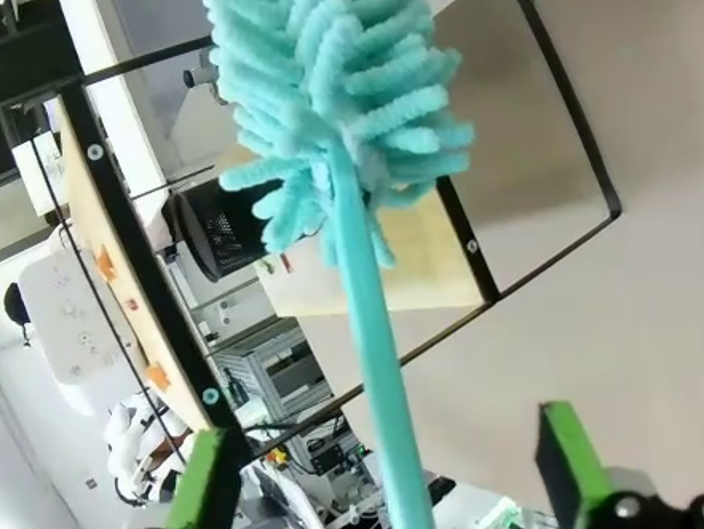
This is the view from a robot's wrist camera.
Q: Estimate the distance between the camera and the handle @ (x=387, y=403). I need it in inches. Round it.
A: Depth: 5 in.
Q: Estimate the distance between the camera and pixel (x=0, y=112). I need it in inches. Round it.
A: Depth: 217 in.
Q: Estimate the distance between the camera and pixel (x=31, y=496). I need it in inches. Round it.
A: Depth: 181 in.
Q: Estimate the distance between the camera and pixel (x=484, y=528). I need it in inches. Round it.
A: Depth: 39 in.
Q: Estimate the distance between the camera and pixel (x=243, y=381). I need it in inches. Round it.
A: Depth: 104 in.
